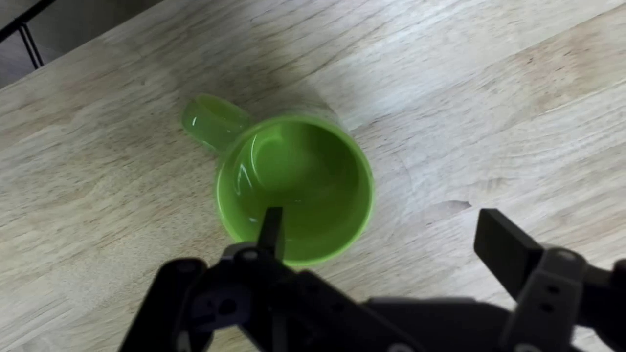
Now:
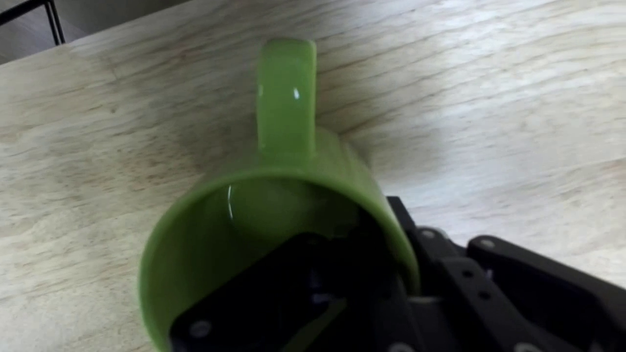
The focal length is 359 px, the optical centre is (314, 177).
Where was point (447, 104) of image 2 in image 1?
[389, 33]
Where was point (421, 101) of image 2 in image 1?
[371, 34]
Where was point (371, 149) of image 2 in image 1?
[340, 78]
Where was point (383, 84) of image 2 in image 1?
[341, 26]
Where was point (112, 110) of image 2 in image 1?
[142, 82]
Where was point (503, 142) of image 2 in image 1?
[434, 55]
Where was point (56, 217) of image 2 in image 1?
[110, 177]
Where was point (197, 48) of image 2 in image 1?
[199, 23]
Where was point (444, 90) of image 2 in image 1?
[385, 23]
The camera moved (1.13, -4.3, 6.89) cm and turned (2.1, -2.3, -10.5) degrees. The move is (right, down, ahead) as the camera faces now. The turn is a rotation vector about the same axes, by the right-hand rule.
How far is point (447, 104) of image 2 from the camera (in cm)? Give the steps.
In image 1: (389, 33)
Lens distortion: small
With the camera's turn undone = (389, 33) rotated by (-2.1, 2.3, 10.5) degrees = (427, 64)
Shift in y = 64 - 104 = -40 px
Pixels from centre = 64 - 177 = -113 px
Depth = (focal length * move down - pixels from centre * move ahead) / shift = (359 * (-4.3) - (-113) * 6.89) / (-40) = (-1543.7 - (-778.57)) / (-40) = -765.13 / (-40) = 19.1 cm
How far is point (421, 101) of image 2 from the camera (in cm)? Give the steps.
In image 1: (371, 34)
Lens distortion: small
With the camera's turn undone = (371, 34) rotated by (-2.1, 2.3, 10.5) degrees = (409, 62)
Shift in y = 62 - 101 = -39 px
Pixels from centre = 62 - 177 = -115 px
Depth = (focal length * move down - pixels from centre * move ahead) / shift = (359 * (-4.3) - (-115) * 6.89) / (-39) = (-1543.7 - (-792.35)) / (-39) = -751.35 / (-39) = 19.3 cm
